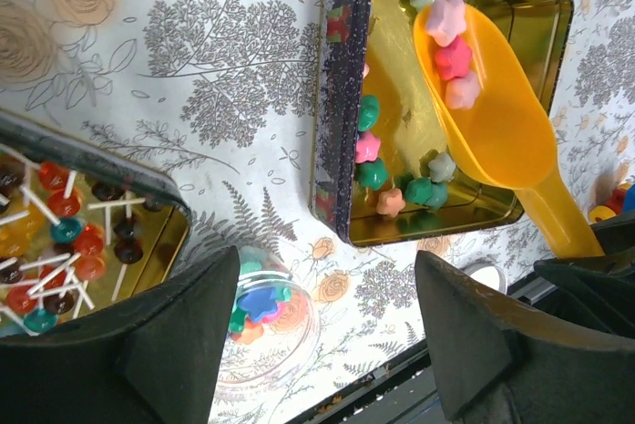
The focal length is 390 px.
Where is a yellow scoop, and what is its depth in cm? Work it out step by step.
Pixel: (498, 132)
Opposite edges: (453, 156), (547, 117)
Size in pixels = sqrt((547 - 453)^2 + (156 - 117)^2) = 102 px
Physical size ≈ 6.2 cm
Depth = focal length * physical size / size in pixels = 390 * 6.2 / 102 = 23.7 cm
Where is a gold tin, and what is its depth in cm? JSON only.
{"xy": [531, 13], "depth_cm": 29.0}
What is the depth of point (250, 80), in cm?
24.0
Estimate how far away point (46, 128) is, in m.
0.198
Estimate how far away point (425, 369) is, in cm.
42.4
